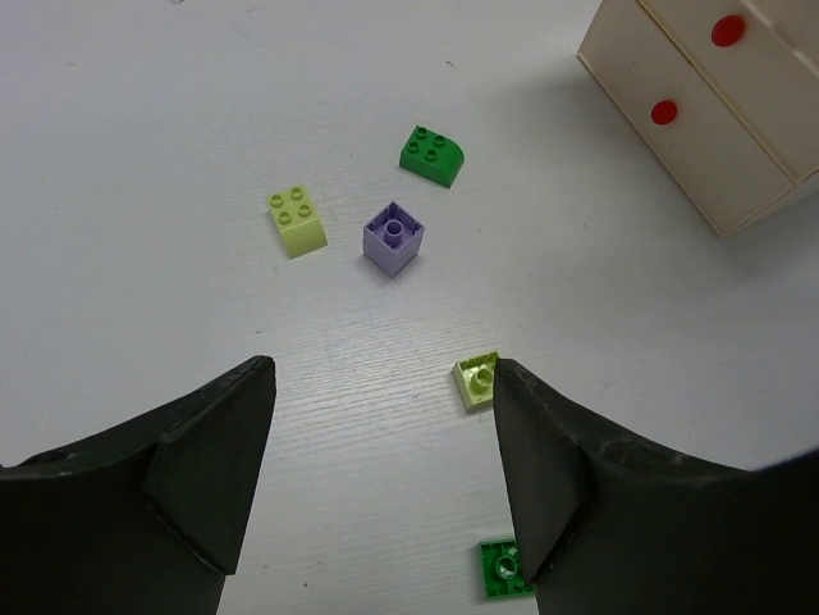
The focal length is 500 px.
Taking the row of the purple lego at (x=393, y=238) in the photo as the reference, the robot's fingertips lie below it.
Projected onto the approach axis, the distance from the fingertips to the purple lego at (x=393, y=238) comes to 183 millimeters.
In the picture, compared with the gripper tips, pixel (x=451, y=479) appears lower.
